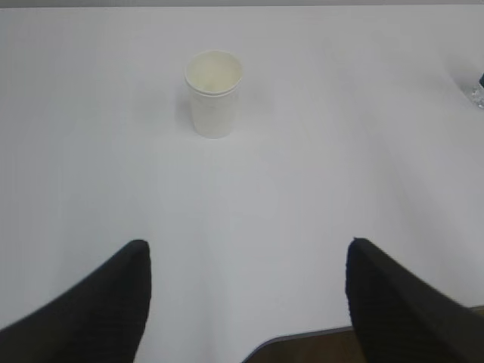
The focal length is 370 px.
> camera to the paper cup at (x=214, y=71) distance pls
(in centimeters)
It's roughly 45.8 cm from the lens.
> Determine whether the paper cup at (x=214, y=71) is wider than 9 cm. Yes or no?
no
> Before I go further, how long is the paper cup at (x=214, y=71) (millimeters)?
I'd put the paper cup at (x=214, y=71) at 104 mm.
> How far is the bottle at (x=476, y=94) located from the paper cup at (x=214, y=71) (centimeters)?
Just about 39.7 cm.
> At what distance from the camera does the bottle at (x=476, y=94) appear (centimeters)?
Close to 55.9 cm.
